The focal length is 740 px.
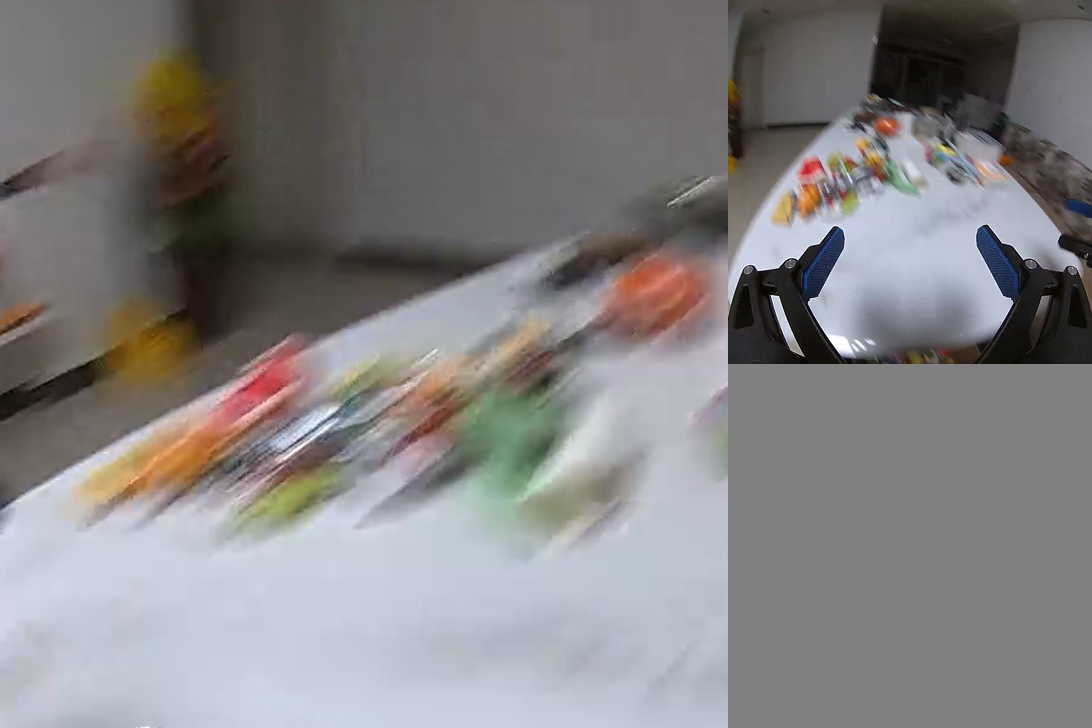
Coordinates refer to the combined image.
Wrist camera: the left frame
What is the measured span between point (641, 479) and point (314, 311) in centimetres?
305.2

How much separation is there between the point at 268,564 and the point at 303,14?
4.107 m

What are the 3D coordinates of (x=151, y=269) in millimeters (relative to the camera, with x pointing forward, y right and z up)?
(3090, -919, 436)

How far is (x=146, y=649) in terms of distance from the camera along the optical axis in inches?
14.45

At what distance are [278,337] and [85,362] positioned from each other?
0.827 meters

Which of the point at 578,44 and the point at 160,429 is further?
the point at 578,44

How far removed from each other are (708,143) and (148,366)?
8.291 feet

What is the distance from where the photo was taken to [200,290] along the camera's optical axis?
3.164 metres

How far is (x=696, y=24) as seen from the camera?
275.3 centimetres

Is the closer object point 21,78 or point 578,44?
point 21,78

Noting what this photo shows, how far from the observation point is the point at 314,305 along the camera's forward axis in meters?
3.571

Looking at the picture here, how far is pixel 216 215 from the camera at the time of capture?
311.9 cm

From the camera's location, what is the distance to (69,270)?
2776mm

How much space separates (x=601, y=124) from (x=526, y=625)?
3257 millimetres

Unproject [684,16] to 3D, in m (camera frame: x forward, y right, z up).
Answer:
(2.772, 1.296, 1.610)

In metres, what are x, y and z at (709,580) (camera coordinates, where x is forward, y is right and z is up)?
(0.370, 0.195, -0.118)

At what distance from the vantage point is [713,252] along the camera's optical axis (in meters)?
0.763

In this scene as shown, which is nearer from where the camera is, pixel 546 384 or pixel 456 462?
pixel 456 462

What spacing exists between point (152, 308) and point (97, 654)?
9.462 feet

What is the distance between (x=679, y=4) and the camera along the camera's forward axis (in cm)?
276.2

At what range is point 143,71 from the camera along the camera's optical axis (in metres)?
2.904

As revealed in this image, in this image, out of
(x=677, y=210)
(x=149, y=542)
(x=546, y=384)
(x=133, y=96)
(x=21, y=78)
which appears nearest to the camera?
(x=149, y=542)

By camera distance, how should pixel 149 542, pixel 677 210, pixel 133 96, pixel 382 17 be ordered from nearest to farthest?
pixel 149 542 → pixel 677 210 → pixel 133 96 → pixel 382 17
